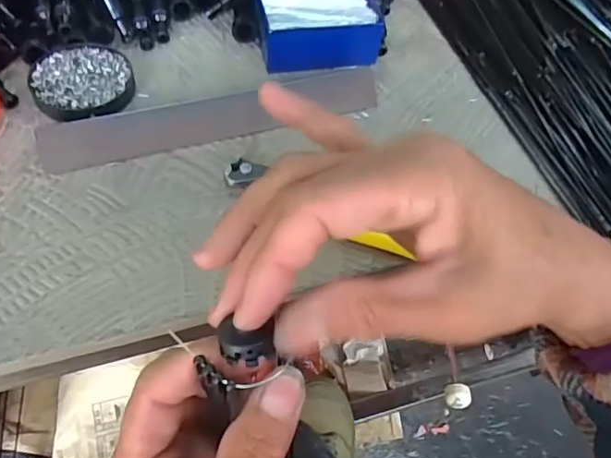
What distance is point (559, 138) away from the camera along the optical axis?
0.473m

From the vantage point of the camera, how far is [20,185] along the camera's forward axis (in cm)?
39.8

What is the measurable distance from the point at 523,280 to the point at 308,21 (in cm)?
38.3

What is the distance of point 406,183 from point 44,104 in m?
0.384

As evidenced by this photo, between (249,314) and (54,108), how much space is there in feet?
1.172

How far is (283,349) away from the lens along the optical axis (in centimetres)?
15.9

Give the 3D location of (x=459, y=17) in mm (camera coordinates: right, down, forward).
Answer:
(162, -223, 558)

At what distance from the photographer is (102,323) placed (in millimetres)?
342

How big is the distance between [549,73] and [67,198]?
0.438 meters

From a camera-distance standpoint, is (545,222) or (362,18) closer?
(545,222)

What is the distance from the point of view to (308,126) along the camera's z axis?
0.679 feet

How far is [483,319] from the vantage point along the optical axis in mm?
157

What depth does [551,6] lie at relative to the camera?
54.4 centimetres

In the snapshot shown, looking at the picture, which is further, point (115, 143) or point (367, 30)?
point (367, 30)

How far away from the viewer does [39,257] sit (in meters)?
0.364

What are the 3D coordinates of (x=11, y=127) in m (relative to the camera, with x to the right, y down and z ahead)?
(-0.241, -0.083, 0.429)

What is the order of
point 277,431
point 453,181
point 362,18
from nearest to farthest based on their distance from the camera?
point 453,181 → point 277,431 → point 362,18

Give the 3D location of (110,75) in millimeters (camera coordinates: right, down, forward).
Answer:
(-173, -136, 464)

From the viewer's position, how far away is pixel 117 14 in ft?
1.611

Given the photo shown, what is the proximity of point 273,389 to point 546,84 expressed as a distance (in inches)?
17.24

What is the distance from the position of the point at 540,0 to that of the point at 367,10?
196mm

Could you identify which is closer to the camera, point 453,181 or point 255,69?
point 453,181

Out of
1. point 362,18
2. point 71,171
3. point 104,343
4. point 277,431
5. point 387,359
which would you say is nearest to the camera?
point 277,431
